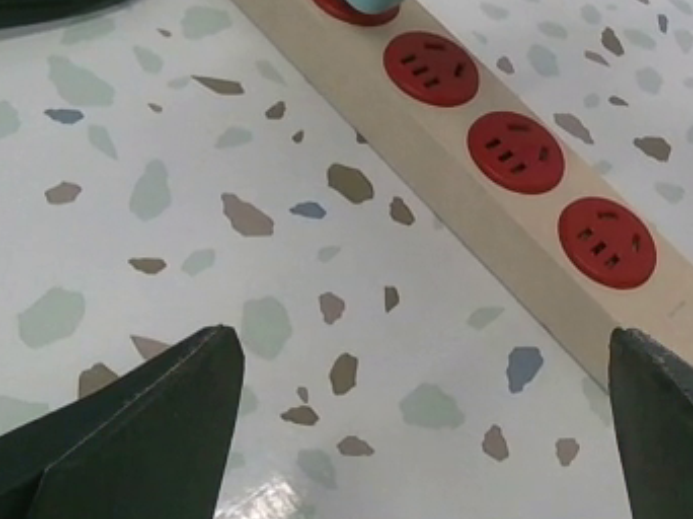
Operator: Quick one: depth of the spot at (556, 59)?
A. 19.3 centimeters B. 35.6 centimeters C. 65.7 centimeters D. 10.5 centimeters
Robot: B. 35.6 centimeters
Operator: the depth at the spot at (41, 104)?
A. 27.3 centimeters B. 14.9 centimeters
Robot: A. 27.3 centimeters
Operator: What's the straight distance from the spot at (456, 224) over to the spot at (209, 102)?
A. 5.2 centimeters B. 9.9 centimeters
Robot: B. 9.9 centimeters
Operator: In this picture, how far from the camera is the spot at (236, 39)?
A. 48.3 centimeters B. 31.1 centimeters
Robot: B. 31.1 centimeters
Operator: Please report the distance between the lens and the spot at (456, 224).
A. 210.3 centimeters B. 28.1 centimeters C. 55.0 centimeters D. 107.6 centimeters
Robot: B. 28.1 centimeters
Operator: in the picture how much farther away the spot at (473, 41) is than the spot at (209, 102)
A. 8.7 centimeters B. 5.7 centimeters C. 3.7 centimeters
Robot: B. 5.7 centimeters
